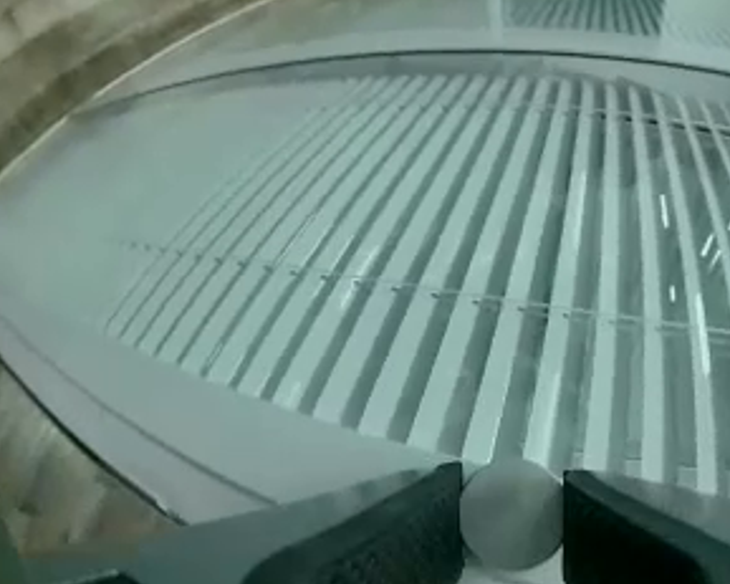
Operator: Range to the small round grey knob? No need to be exact.
Robot: about 4 inches
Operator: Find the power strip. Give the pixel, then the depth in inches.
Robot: power strip not found
Operator: Seen from the camera, which is farther off, the point at x=655, y=72 or the point at x=519, y=501?
Robot: the point at x=655, y=72
